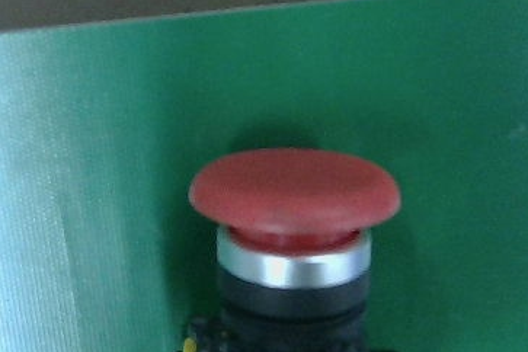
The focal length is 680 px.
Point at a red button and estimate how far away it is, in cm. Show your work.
Location: (284, 200)
Edges: (191, 201), (399, 201)
Apparent size = 399 - 191 = 208 px
Real size: about 4.0 cm
Depth = focal length * real size / apparent size = 680 * 4.0 / 208 = 13.1 cm
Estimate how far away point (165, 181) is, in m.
0.152
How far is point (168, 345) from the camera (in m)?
0.159
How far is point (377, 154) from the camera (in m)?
0.152
